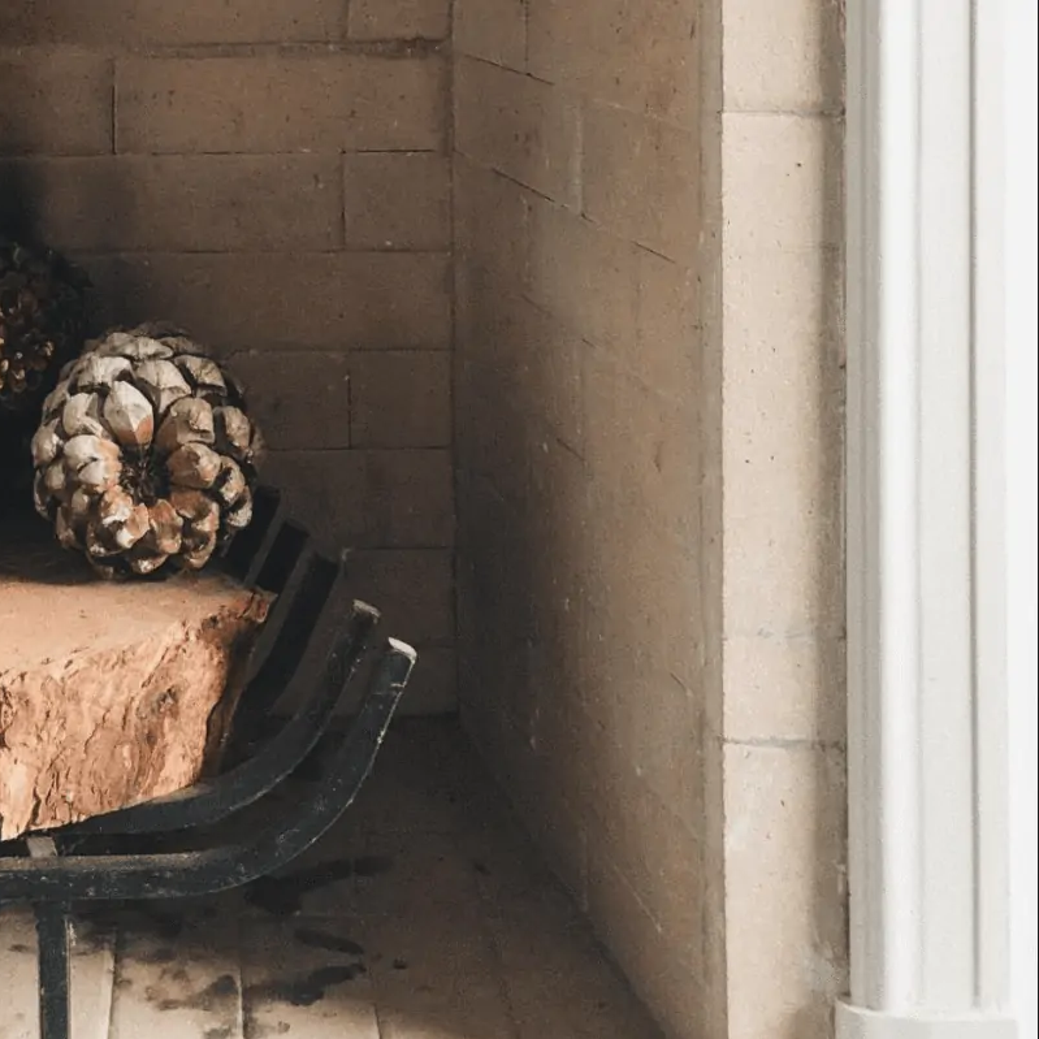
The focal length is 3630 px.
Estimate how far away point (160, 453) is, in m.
2.01
